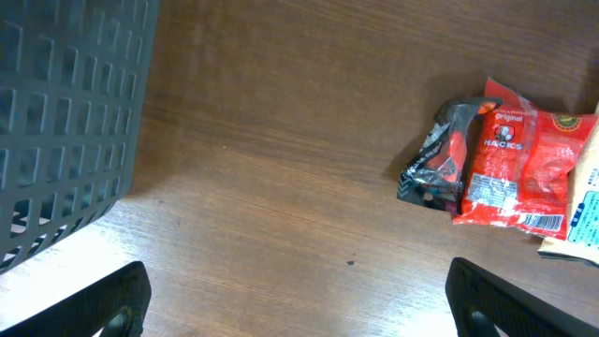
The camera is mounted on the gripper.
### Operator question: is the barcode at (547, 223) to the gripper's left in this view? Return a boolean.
false

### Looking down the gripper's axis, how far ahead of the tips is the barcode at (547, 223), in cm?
19.3

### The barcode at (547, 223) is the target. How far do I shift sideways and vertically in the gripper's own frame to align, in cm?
right by 26.5 and down by 12.1

